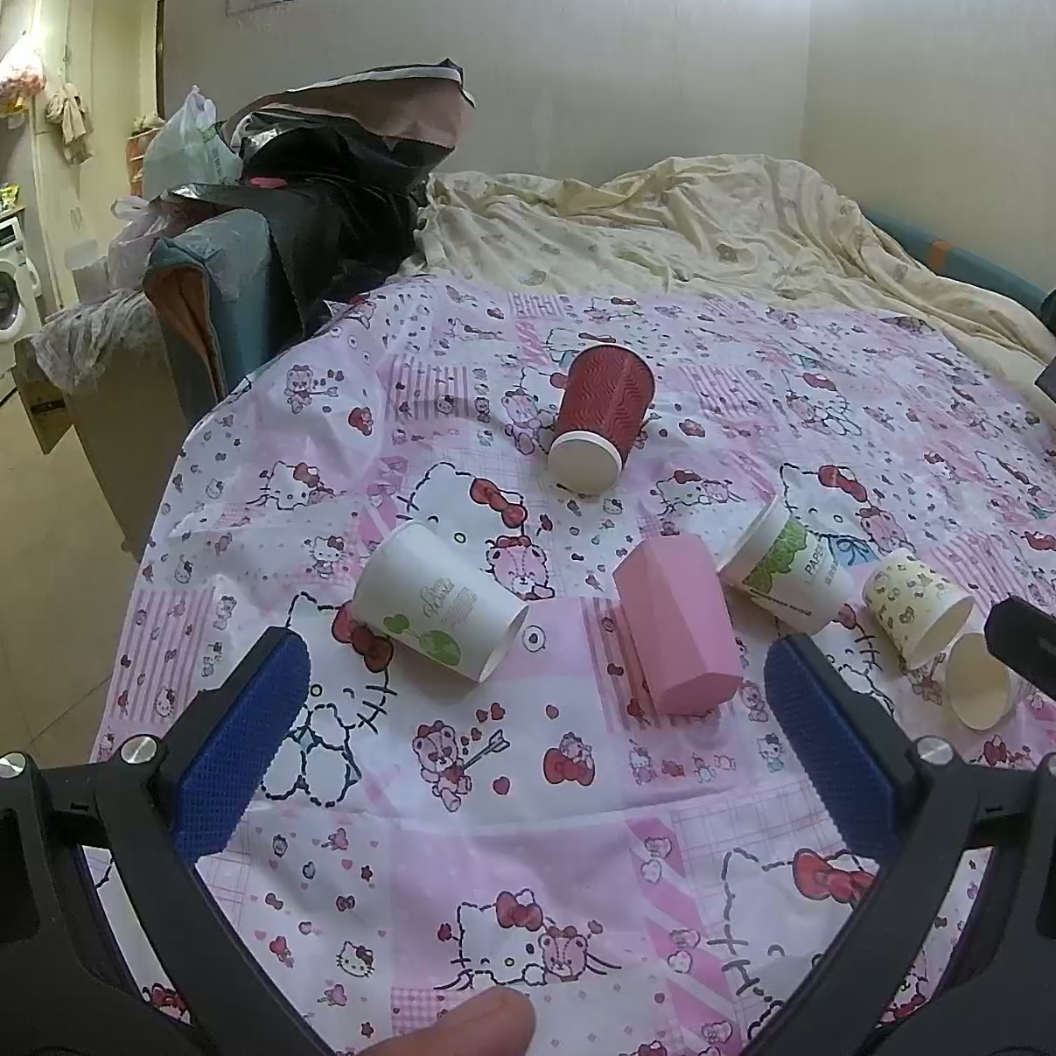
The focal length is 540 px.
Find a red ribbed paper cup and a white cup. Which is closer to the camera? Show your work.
Red ribbed paper cup: at (607, 398), depth ≈ 44.9 cm
White cup: at (423, 596), depth ≈ 27.5 cm
Depths: 27.5 < 44.9
Closer: white cup
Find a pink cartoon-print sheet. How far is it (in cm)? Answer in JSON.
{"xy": [437, 840], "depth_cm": 21.6}
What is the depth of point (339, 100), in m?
0.926
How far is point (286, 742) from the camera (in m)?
0.233
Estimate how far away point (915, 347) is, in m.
0.792
